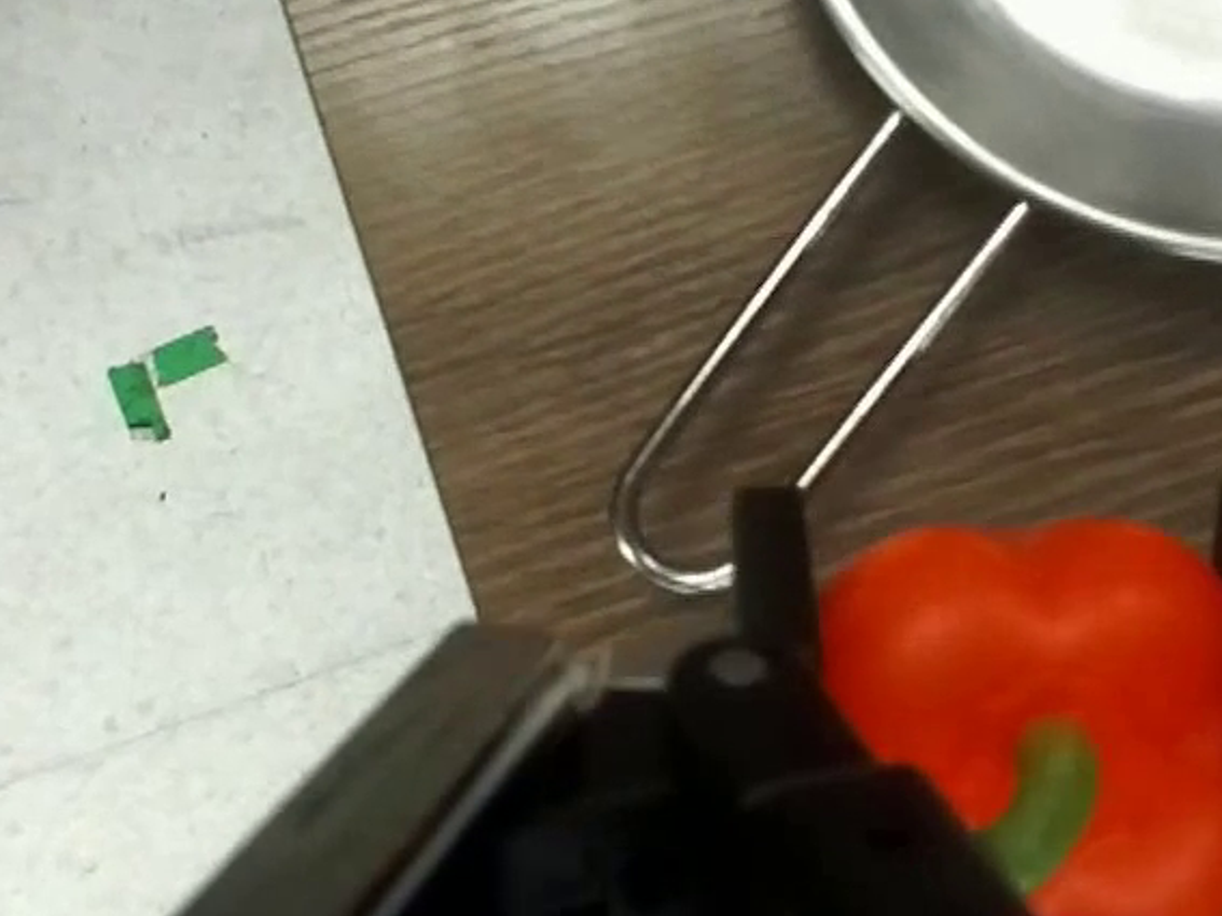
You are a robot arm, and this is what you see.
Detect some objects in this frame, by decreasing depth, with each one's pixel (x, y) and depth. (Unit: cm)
- green tape piece: [132, 389], 93.8 cm
- green tape piece: [192, 354], 93.6 cm
- green tape piece: [1057, 764], 14.4 cm

